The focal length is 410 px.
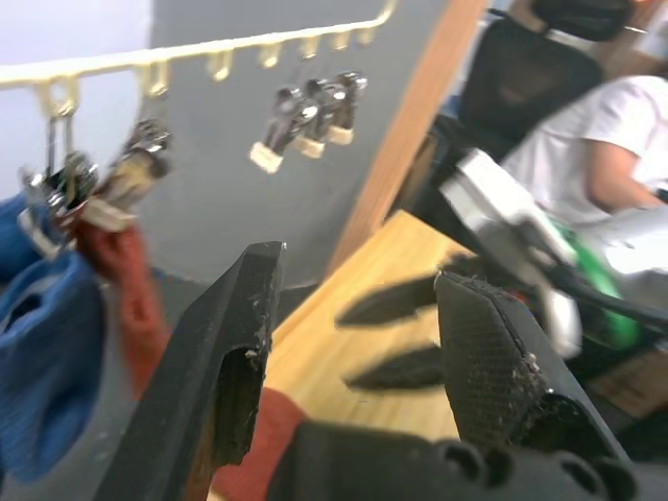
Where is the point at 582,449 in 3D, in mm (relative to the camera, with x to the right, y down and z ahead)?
(37, 30, 61)

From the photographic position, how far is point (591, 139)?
0.887m

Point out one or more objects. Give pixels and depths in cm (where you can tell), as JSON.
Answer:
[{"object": "white shirt", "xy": [585, 156], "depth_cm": 90.3}, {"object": "hanging red sock", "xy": [118, 278]}]

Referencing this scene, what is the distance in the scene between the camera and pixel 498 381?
7.2cm

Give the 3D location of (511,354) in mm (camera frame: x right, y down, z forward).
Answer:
(30, 18, 70)

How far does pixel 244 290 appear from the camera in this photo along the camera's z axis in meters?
0.076

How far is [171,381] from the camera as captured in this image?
2.31 inches

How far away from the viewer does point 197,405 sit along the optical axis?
0.056 meters

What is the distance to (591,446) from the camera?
61 millimetres

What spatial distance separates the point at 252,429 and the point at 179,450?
0.069 feet

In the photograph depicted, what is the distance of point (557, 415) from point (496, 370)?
0.012m

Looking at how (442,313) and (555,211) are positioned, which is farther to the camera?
(555,211)

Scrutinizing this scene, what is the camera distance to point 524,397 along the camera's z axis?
0.213 feet

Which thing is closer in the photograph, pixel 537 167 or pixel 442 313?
pixel 442 313

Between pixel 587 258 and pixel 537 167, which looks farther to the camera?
pixel 537 167

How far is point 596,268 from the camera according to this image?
187 millimetres

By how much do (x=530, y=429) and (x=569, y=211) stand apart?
1014 mm
